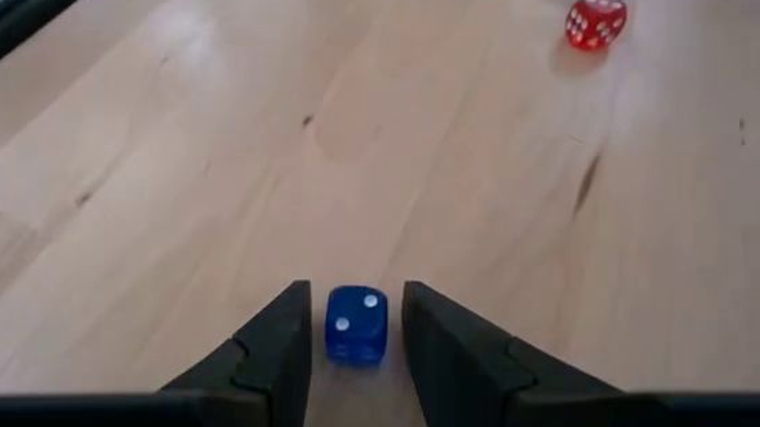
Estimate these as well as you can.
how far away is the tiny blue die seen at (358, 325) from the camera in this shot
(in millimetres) Approximately 97 mm.
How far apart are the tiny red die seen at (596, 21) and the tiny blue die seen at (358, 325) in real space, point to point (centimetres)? Approximately 14.1 cm.
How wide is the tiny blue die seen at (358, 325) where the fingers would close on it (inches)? My estimate is 0.5 in.
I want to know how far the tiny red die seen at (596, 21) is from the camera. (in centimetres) Approximately 15.4 cm.
